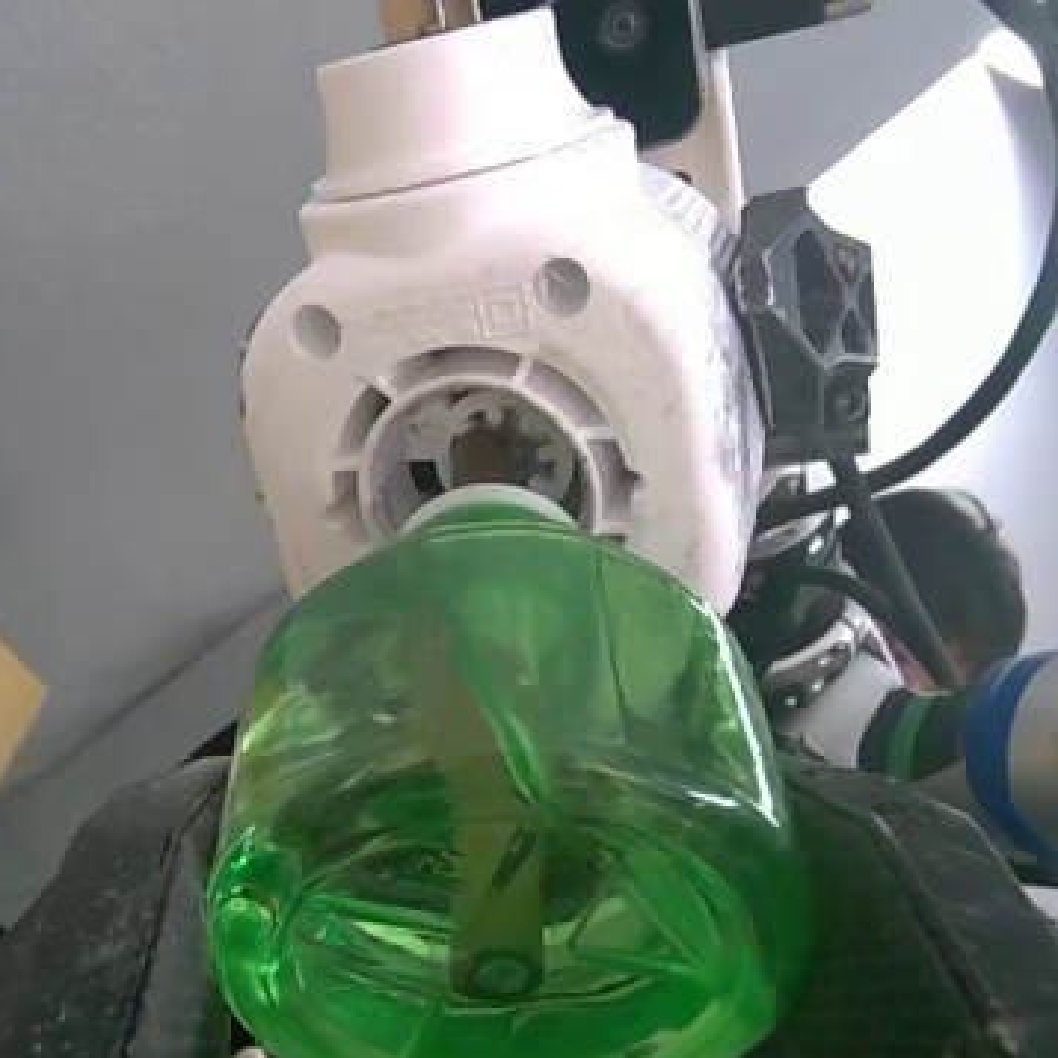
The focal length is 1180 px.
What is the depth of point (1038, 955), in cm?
6.5
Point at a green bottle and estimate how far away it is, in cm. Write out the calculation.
Position in the image: (511, 899)
Endpoints: (227, 831), (776, 781)
Span in pixels = √((776 - 227)² + (831 - 781)²) = 551 px
Actual span ≈ 3.6 cm
Distance from the camera = focal length · actual span / span in pixels = 1180 · 3.6 / 551 = 7.7 cm
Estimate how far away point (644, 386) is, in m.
0.116
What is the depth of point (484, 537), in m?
0.092
